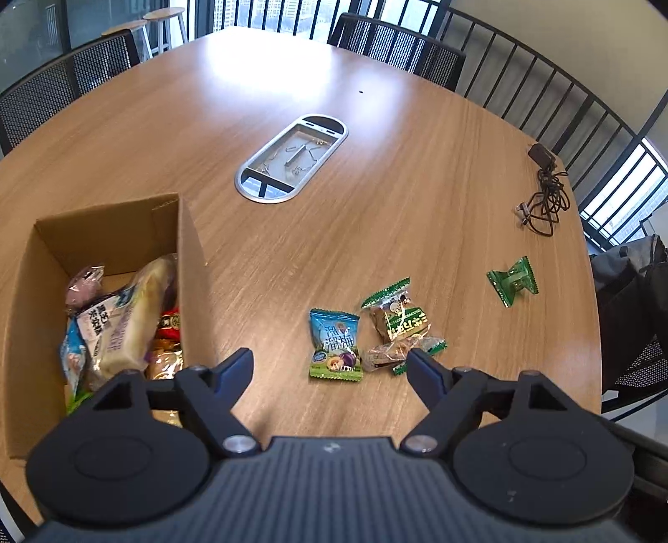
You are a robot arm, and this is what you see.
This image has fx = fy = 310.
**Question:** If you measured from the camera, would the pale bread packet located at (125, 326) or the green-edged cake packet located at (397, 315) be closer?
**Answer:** pale bread packet

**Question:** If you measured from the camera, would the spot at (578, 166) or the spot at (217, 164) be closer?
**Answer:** spot at (217, 164)

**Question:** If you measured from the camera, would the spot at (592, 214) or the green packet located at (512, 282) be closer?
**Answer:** green packet located at (512, 282)

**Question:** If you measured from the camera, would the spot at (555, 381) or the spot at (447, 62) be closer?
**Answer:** spot at (555, 381)

